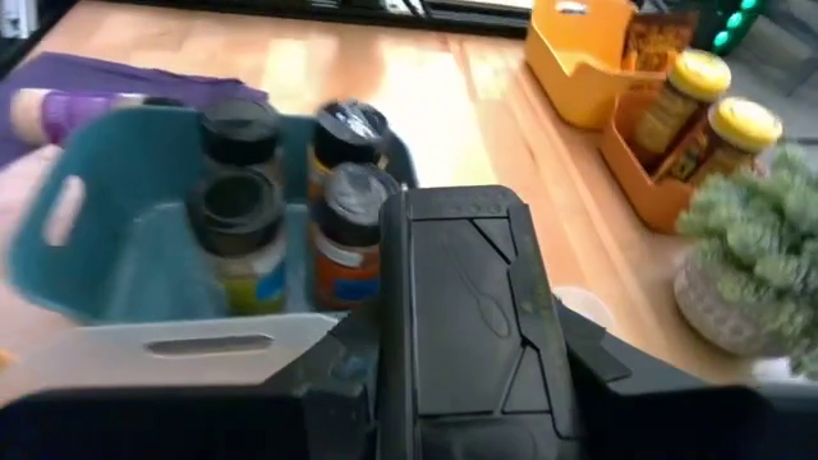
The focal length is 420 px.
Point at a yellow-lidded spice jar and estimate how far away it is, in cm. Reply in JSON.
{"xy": [697, 83], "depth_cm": 35.8}
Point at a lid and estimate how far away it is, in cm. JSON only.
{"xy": [745, 123], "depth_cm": 32.4}
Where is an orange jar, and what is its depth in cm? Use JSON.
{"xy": [345, 229], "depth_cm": 21.0}
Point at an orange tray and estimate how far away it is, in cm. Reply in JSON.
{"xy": [660, 198], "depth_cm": 36.6}
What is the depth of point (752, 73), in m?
2.897
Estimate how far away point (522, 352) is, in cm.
6.7
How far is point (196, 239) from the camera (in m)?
0.197
